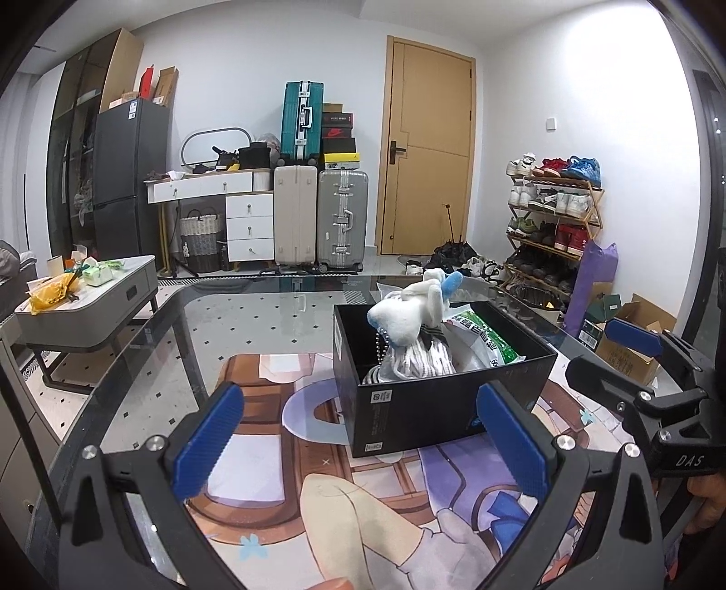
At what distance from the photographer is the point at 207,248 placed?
5.957 feet

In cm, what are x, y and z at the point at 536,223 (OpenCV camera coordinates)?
(118.4, -52.6, 156.7)

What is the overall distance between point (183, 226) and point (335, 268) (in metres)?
1.235

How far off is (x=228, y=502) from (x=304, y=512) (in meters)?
0.052

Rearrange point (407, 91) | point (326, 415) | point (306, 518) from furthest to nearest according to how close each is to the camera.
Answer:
1. point (407, 91)
2. point (326, 415)
3. point (306, 518)

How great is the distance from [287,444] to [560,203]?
1.690m

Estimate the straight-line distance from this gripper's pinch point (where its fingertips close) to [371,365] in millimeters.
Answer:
165

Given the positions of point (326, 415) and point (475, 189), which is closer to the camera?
point (326, 415)

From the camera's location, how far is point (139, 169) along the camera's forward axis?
1.380 metres

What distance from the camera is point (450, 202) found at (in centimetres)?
245.2

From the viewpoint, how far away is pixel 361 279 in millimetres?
584

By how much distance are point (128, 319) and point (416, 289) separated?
3.562ft

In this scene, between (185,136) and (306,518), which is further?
(185,136)

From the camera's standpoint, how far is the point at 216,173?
5.199 feet

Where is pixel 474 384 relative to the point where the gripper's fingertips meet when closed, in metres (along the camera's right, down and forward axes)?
(0.078, 0.022, 0.045)

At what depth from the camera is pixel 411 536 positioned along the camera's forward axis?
0.410 ft

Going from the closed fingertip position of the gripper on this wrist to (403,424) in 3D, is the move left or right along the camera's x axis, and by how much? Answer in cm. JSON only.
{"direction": "right", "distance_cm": 2.9}

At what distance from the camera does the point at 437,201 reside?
243.0cm

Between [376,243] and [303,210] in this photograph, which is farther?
[376,243]

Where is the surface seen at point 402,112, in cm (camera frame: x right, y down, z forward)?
(36.5, -165.9, 202.5)

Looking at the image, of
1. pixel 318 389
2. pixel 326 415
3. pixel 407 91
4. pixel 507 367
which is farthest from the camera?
pixel 407 91

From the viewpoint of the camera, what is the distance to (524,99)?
4.921 ft

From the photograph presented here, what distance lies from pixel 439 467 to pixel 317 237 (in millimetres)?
1875

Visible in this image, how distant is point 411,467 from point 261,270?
6.265ft

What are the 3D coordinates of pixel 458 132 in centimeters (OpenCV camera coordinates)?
(92.1, -160.3, 217.2)

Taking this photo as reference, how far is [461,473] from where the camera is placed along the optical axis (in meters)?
0.171

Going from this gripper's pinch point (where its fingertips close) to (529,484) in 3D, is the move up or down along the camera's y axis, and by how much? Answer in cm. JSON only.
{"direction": "down", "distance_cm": 1.7}
